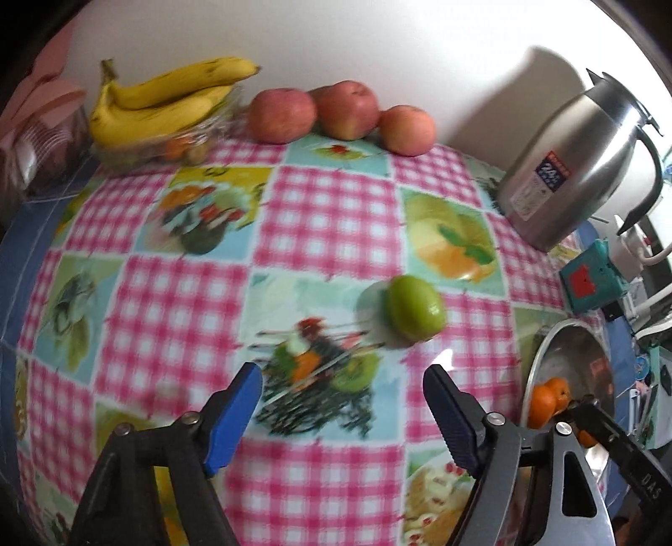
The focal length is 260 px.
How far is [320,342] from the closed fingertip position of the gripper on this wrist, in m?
0.05

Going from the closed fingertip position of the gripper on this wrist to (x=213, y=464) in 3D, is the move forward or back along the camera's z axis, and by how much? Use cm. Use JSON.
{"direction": "back", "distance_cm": 7.3}

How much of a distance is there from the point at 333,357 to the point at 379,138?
0.939 ft

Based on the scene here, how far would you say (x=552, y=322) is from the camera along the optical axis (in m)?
0.23

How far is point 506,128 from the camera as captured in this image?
27.2 cm

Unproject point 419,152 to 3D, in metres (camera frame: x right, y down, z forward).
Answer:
(0.099, -0.180, 0.276)

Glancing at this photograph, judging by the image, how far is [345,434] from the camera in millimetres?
156

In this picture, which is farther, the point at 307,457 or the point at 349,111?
the point at 349,111

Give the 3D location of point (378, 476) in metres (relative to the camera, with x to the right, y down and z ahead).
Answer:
(0.026, 0.126, 0.146)

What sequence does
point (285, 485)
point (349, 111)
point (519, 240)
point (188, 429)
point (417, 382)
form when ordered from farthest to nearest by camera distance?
point (519, 240) → point (349, 111) → point (417, 382) → point (285, 485) → point (188, 429)

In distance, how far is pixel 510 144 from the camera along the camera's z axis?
295mm

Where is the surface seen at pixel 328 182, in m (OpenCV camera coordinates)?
(-0.012, -0.112, 0.237)

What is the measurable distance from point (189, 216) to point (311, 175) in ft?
0.41

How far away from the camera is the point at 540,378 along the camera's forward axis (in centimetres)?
19.5

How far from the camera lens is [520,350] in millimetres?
204

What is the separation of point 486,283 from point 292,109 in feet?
0.88

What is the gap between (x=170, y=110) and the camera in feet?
0.56

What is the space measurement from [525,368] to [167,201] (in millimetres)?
388

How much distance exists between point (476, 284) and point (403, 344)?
102mm

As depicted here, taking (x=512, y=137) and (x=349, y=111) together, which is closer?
(x=349, y=111)

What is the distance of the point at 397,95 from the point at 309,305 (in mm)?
302

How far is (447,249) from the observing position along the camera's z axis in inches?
9.08

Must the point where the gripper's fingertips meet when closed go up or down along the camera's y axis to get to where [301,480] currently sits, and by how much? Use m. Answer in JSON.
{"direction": "down", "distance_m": 0.088}

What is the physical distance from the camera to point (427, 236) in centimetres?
23.1

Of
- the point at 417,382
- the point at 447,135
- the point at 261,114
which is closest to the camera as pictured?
the point at 417,382

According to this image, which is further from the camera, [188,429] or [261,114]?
[261,114]

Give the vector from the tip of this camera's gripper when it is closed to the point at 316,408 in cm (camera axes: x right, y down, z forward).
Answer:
(-1.6, 4.0, 3.0)
